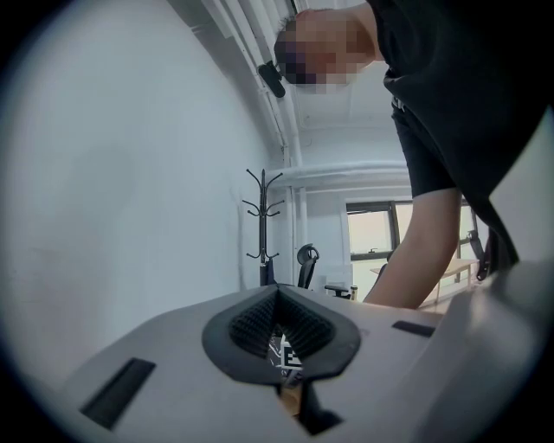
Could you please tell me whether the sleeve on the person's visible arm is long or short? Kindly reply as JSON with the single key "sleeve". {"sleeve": "short"}
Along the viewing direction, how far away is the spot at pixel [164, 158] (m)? 0.48 metres
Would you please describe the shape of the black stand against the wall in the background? Tall pole with curved hooks
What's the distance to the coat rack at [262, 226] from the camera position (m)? 1.01 metres
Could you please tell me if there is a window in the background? Yes, there is
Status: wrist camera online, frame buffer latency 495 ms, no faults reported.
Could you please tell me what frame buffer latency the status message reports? 495 ms
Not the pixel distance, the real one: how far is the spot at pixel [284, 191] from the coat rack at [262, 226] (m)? 1.16 metres
